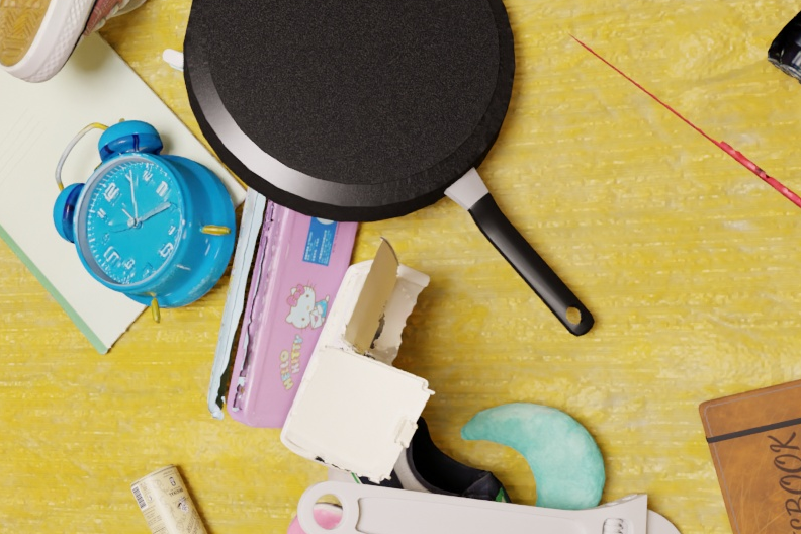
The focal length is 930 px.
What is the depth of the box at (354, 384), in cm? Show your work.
Edges: (387, 239), (297, 455)
Real size ≈ 14.7 cm
Size in pixels = √((387 − 297)² + (455 − 239)²) = 234 px
Depth = focal length × real size ÷ size in pixels = 930 × 14.7 ÷ 234 = 58.4 cm
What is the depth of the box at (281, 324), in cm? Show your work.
Edges: (301, 214), (249, 425)
Real size ≈ 15.8 cm
Size in pixels = √((301 − 249)² + (425 − 214)²) = 217 px
Depth = focal length × real size ÷ size in pixels = 930 × 15.8 ÷ 217 = 67.7 cm
